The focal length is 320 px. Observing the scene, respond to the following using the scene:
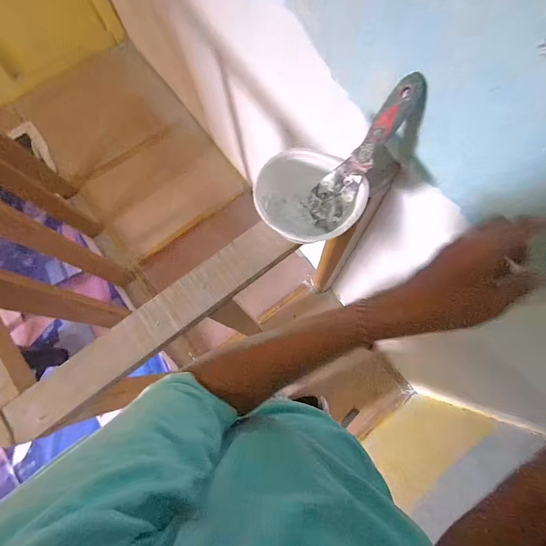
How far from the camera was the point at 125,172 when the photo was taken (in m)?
1.639

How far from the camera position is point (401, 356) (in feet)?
3.470

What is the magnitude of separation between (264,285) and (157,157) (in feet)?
3.139

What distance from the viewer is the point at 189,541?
157 mm

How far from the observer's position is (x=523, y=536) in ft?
0.981

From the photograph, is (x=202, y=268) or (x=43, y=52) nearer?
(x=202, y=268)

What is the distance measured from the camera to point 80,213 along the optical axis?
4.829 feet

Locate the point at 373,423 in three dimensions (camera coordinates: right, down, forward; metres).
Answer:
(0.367, 0.552, 1.182)

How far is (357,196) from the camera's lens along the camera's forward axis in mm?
426

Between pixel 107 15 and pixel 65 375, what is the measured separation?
2028mm

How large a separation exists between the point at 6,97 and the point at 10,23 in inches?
13.26

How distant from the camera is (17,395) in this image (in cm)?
43.2

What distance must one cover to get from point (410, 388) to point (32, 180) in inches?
69.41

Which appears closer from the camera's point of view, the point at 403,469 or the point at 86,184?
the point at 403,469

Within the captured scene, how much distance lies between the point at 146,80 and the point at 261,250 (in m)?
2.022

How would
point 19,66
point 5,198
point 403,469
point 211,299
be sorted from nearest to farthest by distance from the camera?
point 211,299
point 403,469
point 5,198
point 19,66

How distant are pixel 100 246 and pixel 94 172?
1.345 feet

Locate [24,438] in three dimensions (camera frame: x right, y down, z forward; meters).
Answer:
(-0.323, 0.215, 0.418)

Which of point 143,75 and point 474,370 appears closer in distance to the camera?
point 474,370

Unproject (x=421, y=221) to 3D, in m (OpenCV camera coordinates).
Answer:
(0.260, -0.091, 0.563)

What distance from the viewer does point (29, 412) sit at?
427 mm

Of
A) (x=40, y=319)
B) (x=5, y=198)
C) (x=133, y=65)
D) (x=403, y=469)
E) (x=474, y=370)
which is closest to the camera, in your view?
(x=474, y=370)

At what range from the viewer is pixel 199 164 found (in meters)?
1.730
